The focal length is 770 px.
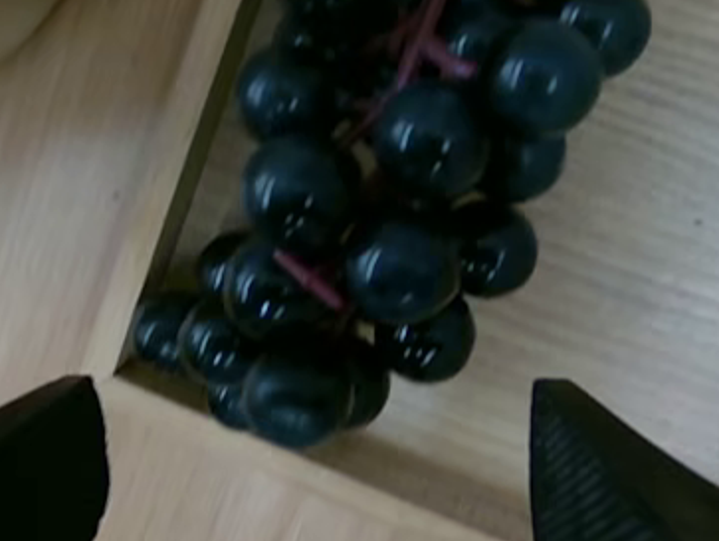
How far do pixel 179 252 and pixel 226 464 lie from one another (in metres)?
0.065

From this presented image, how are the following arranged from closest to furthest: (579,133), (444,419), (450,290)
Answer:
(450,290)
(579,133)
(444,419)

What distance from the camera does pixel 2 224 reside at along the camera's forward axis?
0.713 ft

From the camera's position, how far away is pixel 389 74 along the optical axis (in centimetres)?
14.9

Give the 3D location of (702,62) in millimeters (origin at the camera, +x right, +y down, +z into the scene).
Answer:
(80, -48, 170)

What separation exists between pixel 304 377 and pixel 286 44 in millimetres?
64

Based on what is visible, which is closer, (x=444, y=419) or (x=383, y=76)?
(x=383, y=76)

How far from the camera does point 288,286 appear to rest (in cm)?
14.5

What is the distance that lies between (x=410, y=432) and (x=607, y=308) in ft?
0.198

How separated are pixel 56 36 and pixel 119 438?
11.3 cm

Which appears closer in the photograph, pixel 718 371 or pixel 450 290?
pixel 450 290

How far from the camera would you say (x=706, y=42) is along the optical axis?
0.169m

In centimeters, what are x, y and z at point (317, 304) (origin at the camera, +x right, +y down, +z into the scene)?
(-0.8, 0.6, 14.5)

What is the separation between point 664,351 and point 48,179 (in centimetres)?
16.8

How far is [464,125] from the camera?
13.1cm

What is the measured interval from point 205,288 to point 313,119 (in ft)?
0.192

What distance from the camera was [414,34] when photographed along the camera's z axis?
0.146 metres

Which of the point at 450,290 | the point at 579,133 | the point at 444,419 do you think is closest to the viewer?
the point at 450,290

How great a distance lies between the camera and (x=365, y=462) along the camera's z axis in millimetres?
203

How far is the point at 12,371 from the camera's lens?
229 millimetres

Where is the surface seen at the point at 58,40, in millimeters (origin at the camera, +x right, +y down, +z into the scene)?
(-79, -61, 202)

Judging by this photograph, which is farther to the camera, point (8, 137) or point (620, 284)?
point (8, 137)

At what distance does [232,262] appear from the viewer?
0.494ft
